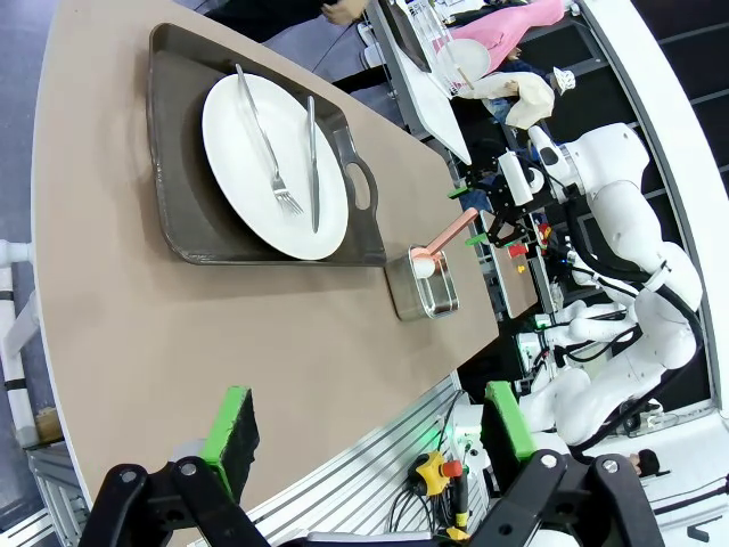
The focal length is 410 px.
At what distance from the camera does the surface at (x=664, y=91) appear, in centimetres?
340
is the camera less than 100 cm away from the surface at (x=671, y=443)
No
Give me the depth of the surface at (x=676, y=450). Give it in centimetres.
304
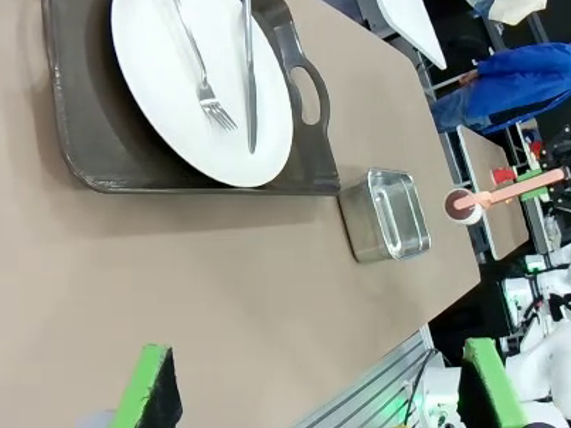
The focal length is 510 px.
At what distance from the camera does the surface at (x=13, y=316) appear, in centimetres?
28
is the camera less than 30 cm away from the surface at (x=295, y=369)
No
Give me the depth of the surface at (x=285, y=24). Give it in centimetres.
66
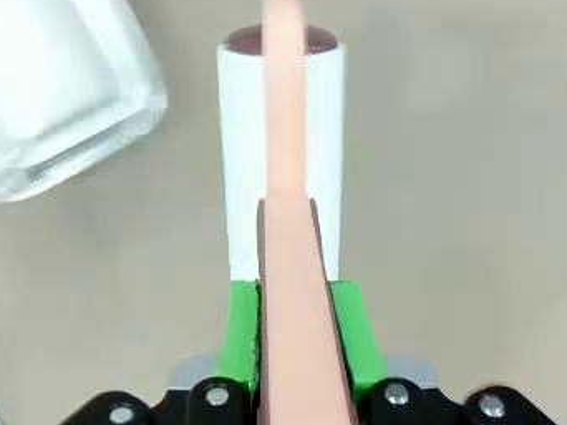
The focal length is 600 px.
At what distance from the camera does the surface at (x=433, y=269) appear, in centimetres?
46
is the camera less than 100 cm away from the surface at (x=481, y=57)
Yes
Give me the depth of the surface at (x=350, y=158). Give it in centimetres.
43
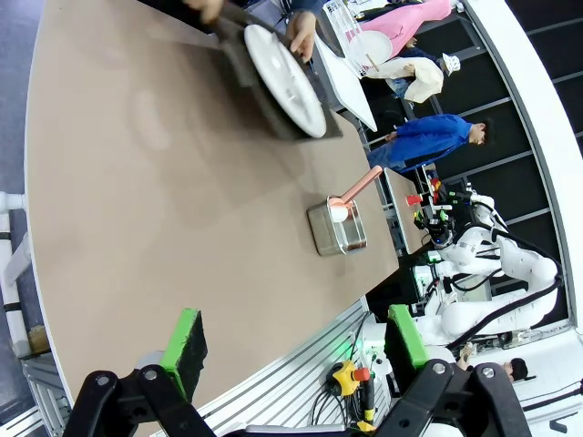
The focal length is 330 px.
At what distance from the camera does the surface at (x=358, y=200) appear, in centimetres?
101
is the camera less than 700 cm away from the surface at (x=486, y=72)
Yes
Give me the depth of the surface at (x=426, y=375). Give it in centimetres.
10
